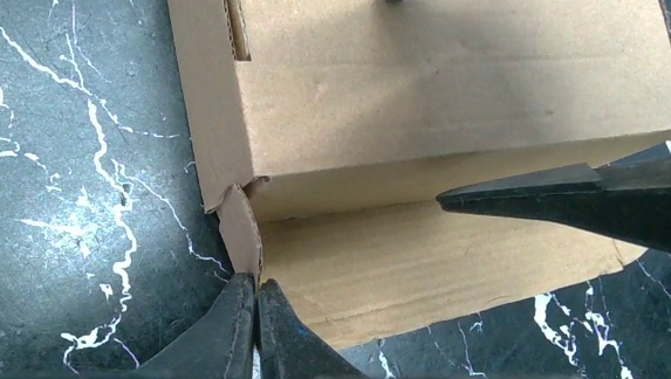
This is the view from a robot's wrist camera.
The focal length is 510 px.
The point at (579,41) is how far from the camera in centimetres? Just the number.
19.1
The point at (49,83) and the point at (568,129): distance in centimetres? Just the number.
16.9
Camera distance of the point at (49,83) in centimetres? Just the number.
15.2
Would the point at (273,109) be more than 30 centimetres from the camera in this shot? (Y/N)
N
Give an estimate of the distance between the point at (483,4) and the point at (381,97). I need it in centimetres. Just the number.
5.5
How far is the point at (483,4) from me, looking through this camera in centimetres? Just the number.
17.3
